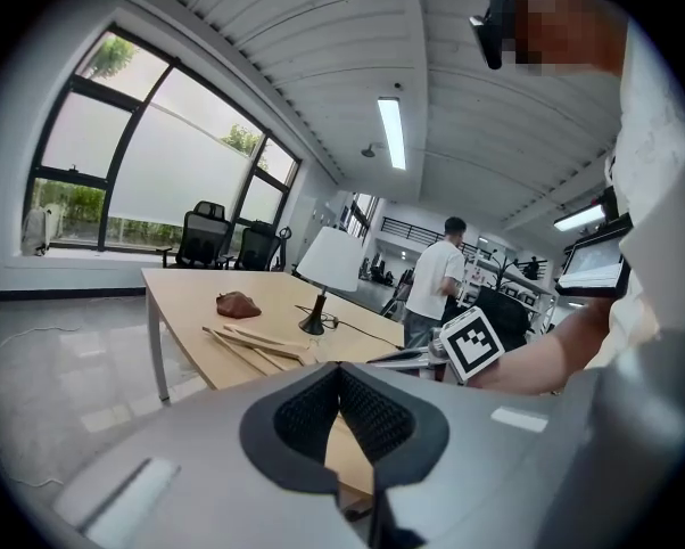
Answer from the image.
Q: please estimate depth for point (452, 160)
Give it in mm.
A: Roughly 1988 millimetres from the viewpoint.
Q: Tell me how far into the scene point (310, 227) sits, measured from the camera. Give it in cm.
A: Around 290.2 centimetres.
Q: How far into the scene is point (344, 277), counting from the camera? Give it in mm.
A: The camera is 518 millimetres from point (344, 277).
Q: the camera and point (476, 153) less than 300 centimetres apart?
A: Yes.
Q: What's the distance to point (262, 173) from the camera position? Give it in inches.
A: It's roughly 94.6 inches from the lens.
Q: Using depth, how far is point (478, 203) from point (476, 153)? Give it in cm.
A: 139.0 centimetres
